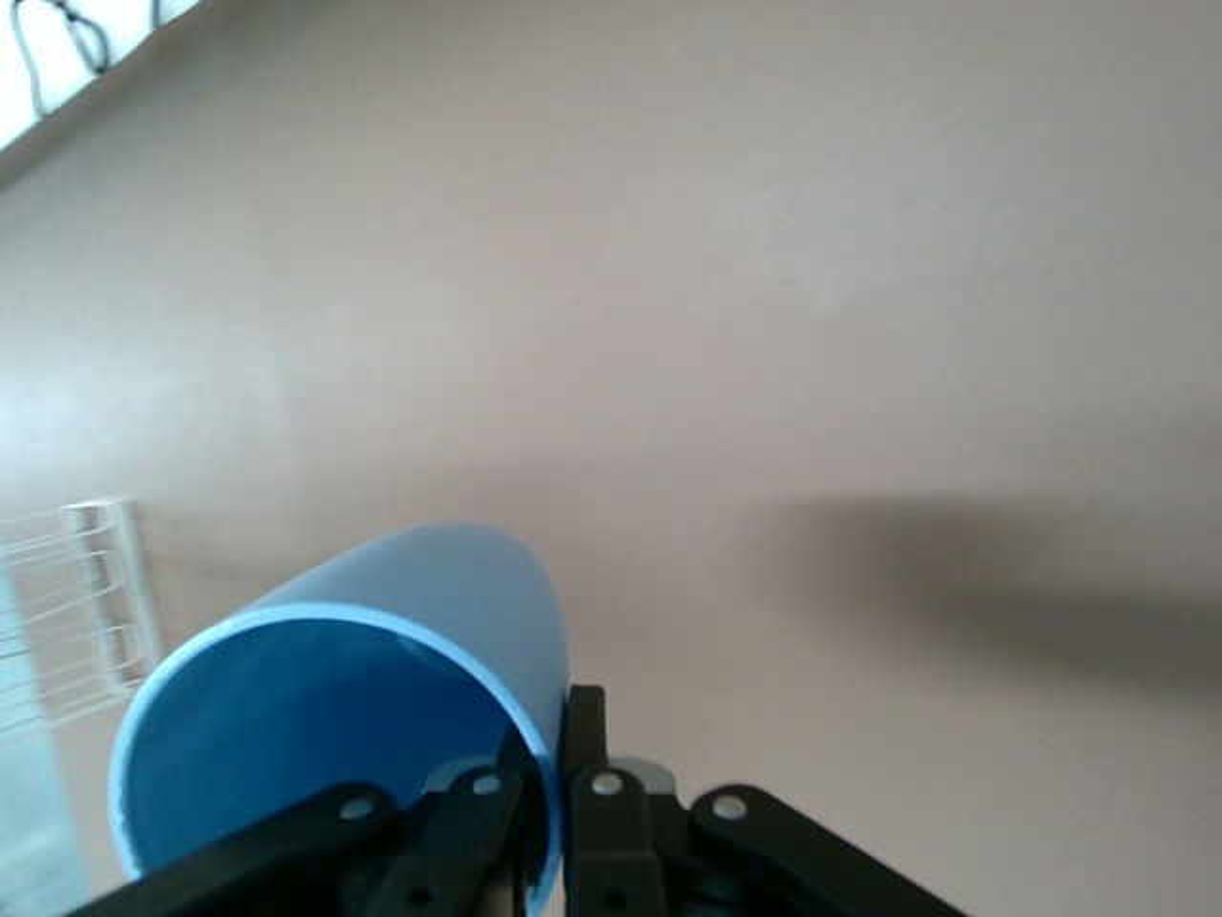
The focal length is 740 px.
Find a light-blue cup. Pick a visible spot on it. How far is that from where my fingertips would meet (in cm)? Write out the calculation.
Where the fingertips would meet: at (567, 730), depth ≈ 16.4 cm
Light-blue cup: at (388, 667), depth ≈ 21.7 cm
Ahead = object depth - fingertip depth = 21.7 - 16.4 = 5.3 cm
Right of the fingertips ≈ -5.6 cm
Down from the fingertips ≈ 0.1 cm
Straight-line distance = √(ahead² + right² + down²) = √(5.3² + (-5.6)² + 0.1²) = 7.7 cm
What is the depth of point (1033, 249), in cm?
28.7
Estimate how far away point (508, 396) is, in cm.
45.3
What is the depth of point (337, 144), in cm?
49.5
